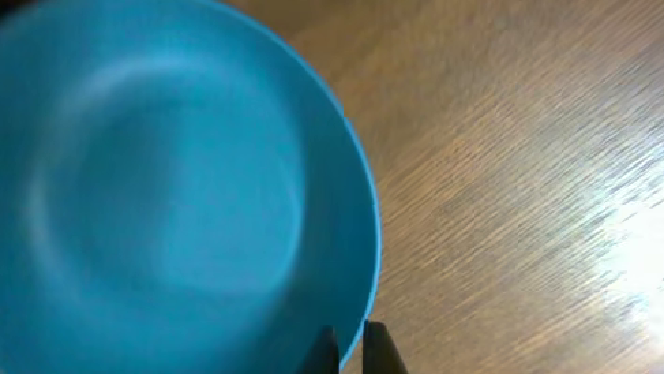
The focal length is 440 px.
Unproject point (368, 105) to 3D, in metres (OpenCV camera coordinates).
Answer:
(0.018, -0.039, 0.214)

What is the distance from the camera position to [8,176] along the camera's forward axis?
8.70 inches

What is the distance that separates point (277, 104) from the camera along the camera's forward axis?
0.209 meters

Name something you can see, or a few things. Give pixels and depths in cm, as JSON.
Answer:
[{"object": "bowl", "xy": [141, 202], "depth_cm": 23.1}]

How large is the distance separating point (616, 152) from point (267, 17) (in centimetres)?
17.8

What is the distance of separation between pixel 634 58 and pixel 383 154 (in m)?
0.122

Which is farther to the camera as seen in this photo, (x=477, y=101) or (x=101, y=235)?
(x=101, y=235)

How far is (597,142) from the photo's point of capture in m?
0.206

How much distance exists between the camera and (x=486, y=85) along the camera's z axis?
0.207 metres

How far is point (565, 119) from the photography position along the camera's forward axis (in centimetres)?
20.5

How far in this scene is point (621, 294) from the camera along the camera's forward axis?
21.6 cm

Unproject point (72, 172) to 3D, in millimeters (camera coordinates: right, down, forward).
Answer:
(-133, -7, 229)

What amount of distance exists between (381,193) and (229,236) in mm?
81

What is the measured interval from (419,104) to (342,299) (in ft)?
0.327

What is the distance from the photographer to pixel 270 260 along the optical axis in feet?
0.751

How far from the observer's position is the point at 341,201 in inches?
8.20

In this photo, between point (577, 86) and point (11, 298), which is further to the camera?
point (11, 298)
